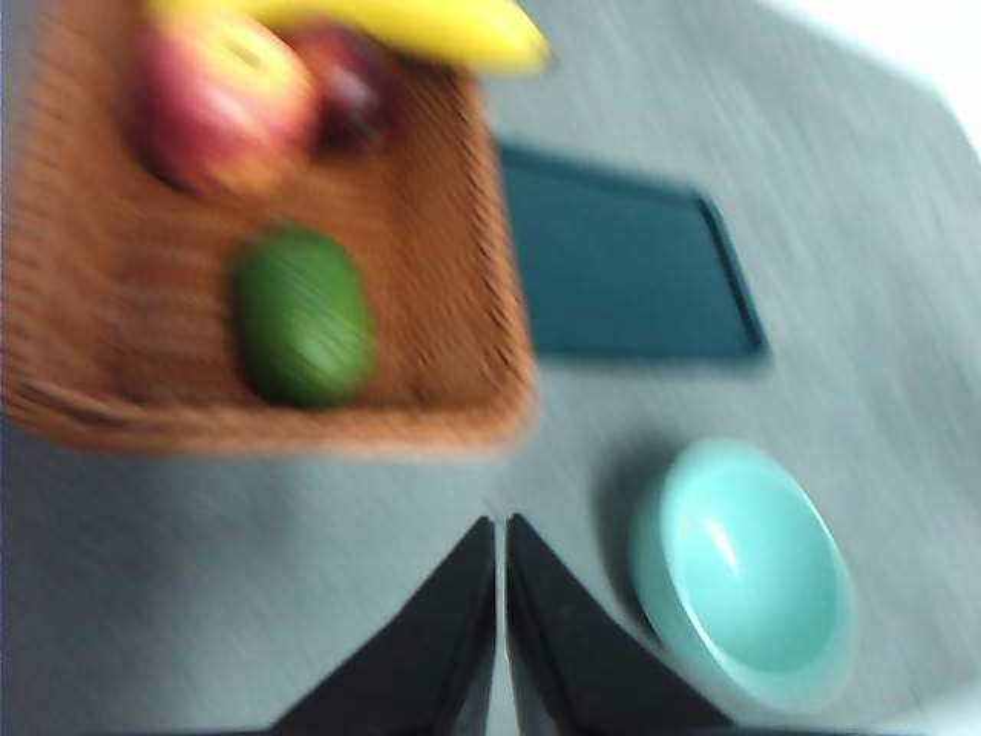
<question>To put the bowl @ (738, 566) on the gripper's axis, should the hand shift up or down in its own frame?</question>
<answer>down</answer>
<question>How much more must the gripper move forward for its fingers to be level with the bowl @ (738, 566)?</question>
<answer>23.2 centimeters</answer>
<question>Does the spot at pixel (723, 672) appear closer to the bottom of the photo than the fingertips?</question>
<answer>yes</answer>
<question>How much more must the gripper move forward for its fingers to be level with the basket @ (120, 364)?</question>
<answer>15.6 centimeters</answer>
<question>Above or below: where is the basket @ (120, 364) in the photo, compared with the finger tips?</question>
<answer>above</answer>
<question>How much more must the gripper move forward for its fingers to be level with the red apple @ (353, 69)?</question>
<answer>25.7 centimeters</answer>
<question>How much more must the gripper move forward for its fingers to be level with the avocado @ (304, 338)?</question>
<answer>14.8 centimeters</answer>
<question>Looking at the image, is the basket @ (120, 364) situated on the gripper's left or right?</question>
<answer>left</answer>
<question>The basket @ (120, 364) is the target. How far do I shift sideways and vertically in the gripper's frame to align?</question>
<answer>left 15.3 centimeters / down 2.5 centimeters</answer>
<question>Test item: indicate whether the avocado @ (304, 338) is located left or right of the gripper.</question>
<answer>left</answer>
